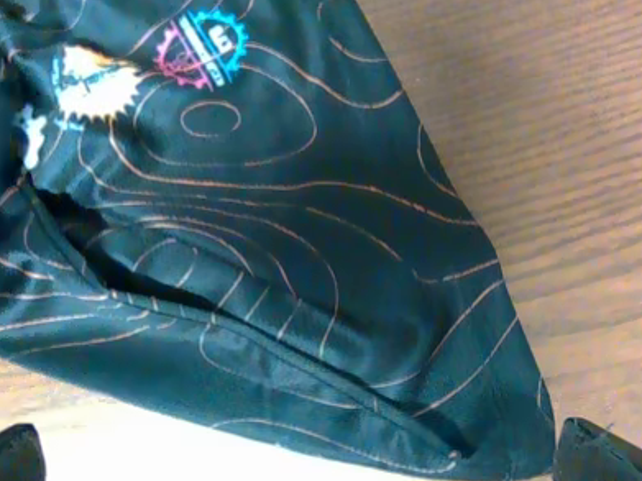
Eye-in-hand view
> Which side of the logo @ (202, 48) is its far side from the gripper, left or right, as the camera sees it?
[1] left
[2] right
1
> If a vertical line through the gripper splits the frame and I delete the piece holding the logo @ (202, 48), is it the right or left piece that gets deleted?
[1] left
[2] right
1
